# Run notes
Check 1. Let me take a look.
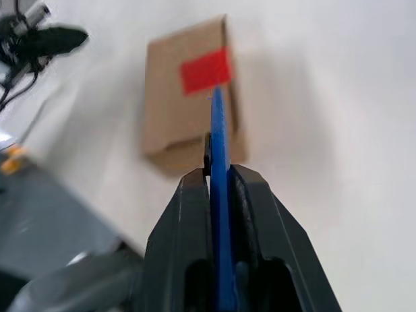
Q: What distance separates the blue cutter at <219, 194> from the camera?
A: around 7.7 cm
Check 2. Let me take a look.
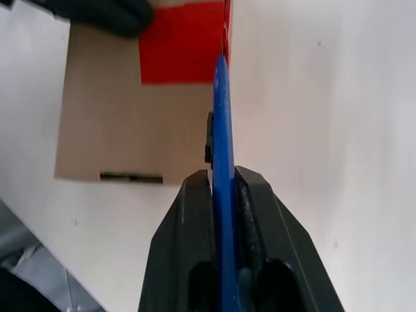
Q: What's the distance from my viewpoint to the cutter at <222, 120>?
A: around 9.1 cm
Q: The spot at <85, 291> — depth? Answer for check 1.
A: around 38.7 cm
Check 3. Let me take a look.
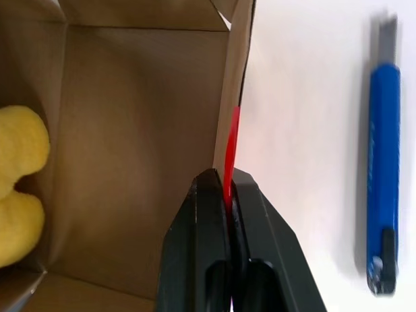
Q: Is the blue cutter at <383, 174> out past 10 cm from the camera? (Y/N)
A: Y
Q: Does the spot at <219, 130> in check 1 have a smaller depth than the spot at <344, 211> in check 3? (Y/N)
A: Y
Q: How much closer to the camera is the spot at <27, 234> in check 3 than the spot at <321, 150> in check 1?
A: 11.1 cm
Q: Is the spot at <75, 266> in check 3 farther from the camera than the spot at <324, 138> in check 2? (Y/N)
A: N
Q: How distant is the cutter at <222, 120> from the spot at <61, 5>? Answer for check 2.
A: around 10.5 cm
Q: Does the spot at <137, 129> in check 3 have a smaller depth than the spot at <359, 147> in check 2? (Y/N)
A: Y
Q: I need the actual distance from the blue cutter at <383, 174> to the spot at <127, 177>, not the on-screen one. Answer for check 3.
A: around 13.8 cm
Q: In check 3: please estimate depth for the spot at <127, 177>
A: around 15.2 cm
